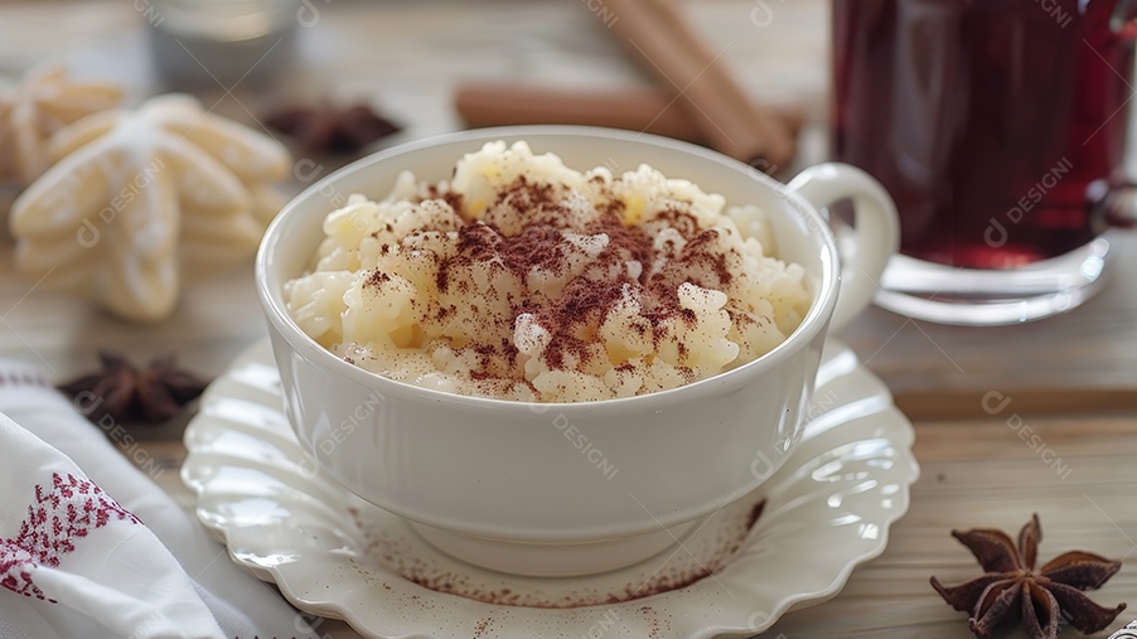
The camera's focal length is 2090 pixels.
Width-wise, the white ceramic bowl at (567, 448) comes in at 0.112 meters.
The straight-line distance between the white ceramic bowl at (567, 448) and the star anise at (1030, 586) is 0.100 meters.
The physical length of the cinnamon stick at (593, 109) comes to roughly 0.101 meters.
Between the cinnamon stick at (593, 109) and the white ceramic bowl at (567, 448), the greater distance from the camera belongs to the cinnamon stick.
